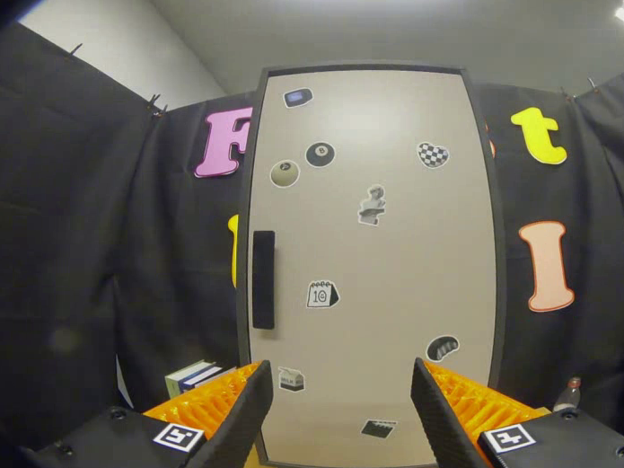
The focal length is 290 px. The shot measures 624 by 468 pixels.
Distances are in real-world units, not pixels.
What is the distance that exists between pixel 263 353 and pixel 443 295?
26.8 centimetres

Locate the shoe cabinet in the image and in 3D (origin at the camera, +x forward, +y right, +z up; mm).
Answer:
[370, 273], at (378, 76, -59)

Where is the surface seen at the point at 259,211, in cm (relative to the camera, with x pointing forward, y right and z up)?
(41.8, -7.7, 3.7)

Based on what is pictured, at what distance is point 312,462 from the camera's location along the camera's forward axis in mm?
352

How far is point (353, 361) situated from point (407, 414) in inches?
5.17

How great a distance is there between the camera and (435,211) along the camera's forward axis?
1.225ft

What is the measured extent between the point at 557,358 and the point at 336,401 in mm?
734

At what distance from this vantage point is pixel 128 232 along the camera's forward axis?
1016 millimetres

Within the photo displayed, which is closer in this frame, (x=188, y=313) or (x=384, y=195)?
(x=384, y=195)

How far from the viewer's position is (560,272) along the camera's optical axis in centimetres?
62.5

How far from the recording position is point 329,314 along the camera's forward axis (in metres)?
0.379

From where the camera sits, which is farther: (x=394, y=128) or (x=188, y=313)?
(x=188, y=313)

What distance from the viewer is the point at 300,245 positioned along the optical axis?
40.0 centimetres

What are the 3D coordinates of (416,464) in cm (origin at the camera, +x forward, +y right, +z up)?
(31.4, 15.4, -43.7)

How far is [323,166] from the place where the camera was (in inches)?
16.24

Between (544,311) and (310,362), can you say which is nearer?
(310,362)

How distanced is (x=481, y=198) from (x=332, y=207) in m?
0.212

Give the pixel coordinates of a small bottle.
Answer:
(567, 394)

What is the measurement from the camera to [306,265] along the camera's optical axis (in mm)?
394

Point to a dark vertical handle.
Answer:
(263, 279)
